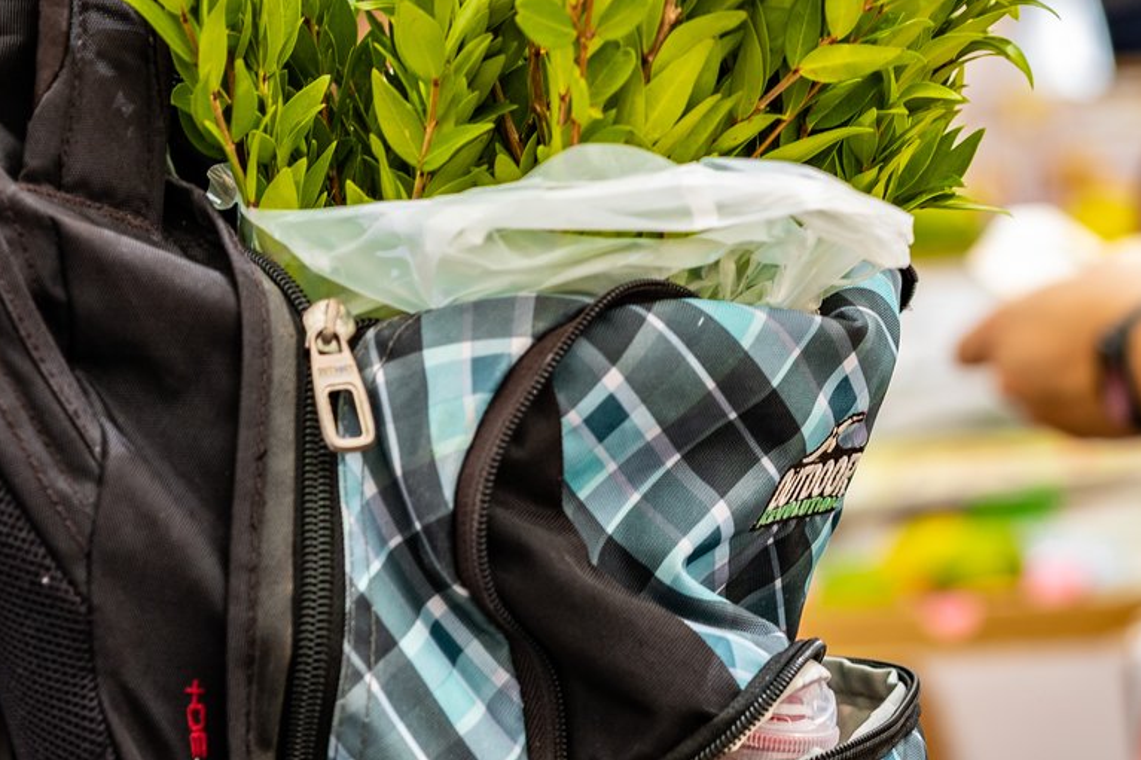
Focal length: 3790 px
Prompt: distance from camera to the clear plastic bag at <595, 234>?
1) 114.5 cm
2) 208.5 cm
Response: 1

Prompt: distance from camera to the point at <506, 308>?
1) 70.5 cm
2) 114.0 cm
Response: 2

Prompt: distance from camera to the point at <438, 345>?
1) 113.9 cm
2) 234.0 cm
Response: 1

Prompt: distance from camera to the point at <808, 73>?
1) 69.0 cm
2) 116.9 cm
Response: 2

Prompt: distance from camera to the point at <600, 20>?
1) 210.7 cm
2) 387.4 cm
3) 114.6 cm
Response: 3

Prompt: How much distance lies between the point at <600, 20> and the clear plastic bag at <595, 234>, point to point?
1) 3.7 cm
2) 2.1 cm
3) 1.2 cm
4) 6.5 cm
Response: 4

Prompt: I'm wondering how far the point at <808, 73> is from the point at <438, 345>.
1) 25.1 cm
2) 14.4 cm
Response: 2

